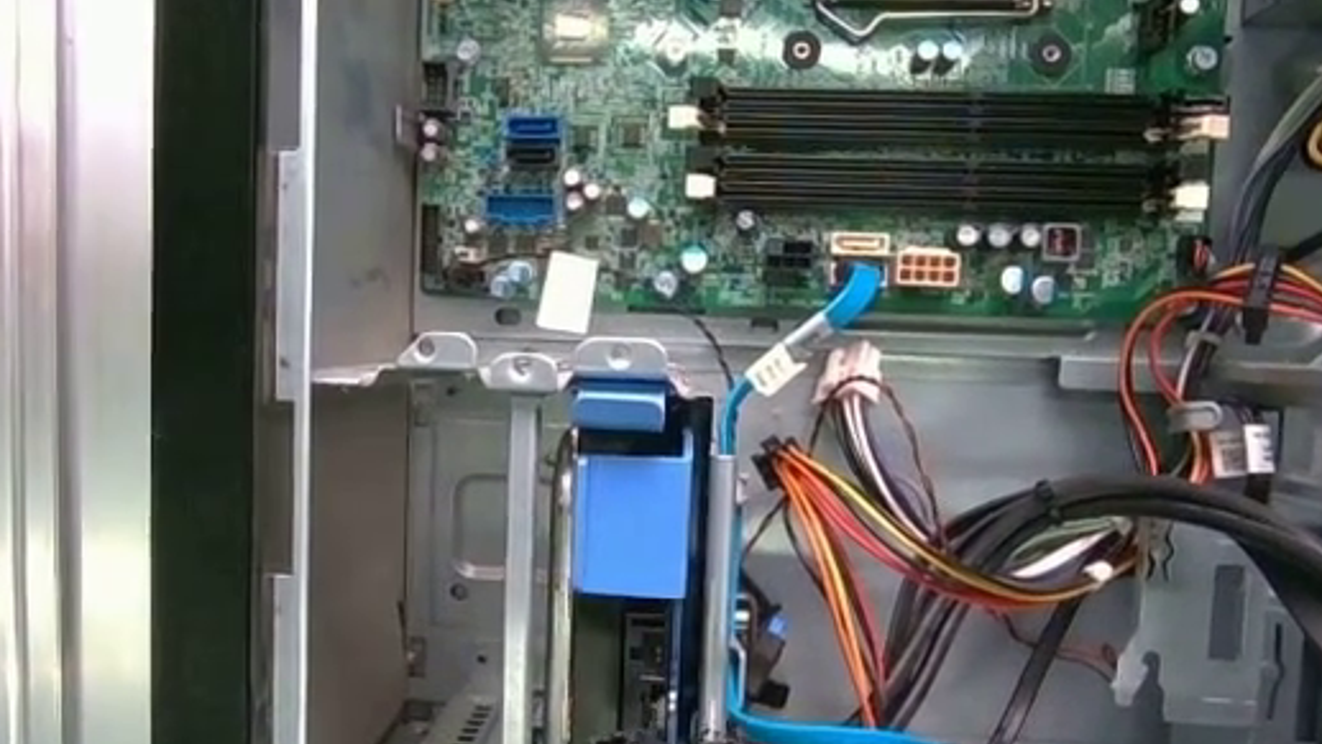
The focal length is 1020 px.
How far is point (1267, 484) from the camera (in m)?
0.271
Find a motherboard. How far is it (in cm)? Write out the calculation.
Pixel: (768, 34)
Edges: (426, 30), (1224, 55)
Size in the image = √((1224 - 426)² + (55 - 30)²) = 798 px
Physical size ≈ 25.0 cm
Depth = focal length · physical size / size in the image = 1020 · 25.0 / 798 = 32.0 cm
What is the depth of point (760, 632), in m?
0.328
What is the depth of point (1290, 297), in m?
0.273
